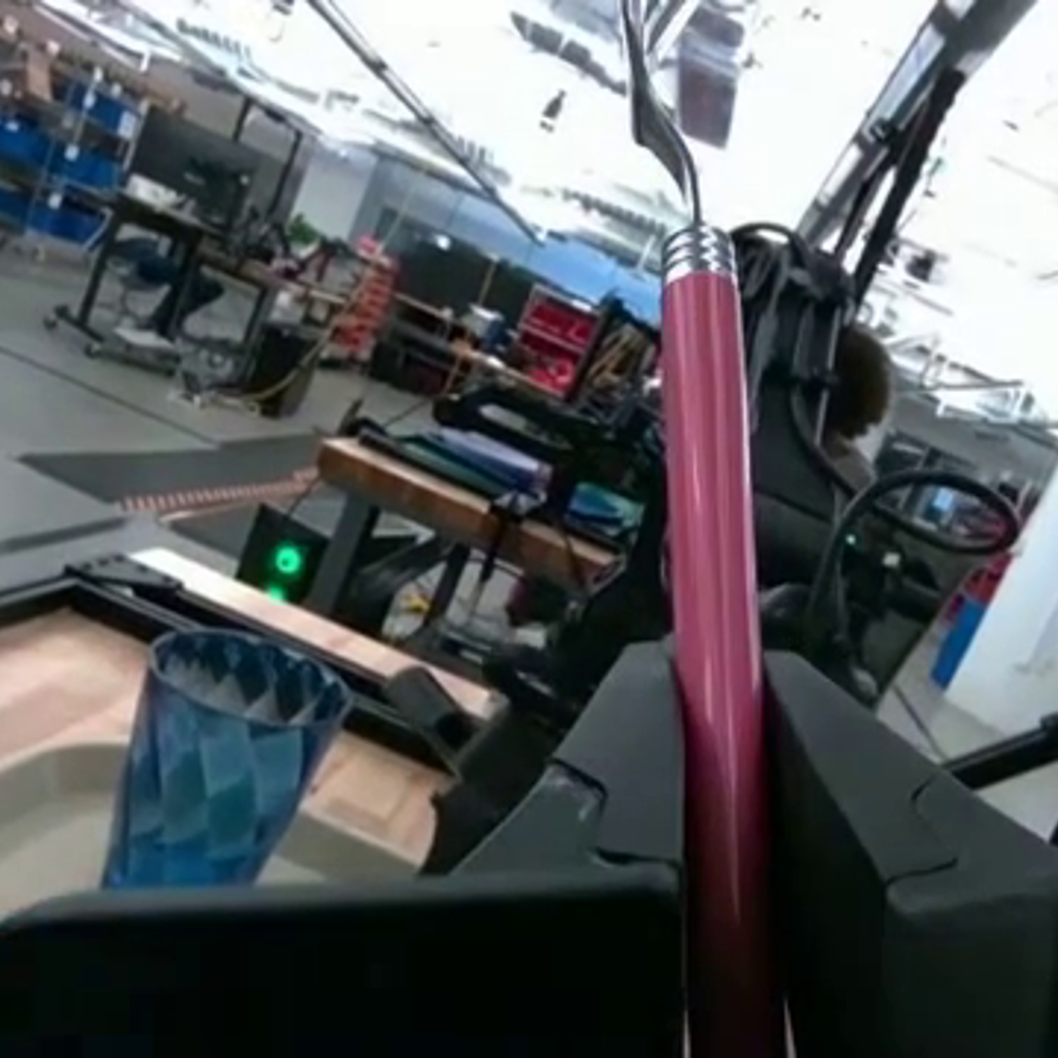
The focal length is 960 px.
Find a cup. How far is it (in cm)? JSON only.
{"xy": [186, 789], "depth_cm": 39.9}
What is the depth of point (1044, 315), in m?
5.11
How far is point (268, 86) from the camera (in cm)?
535.4
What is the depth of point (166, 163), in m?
5.06
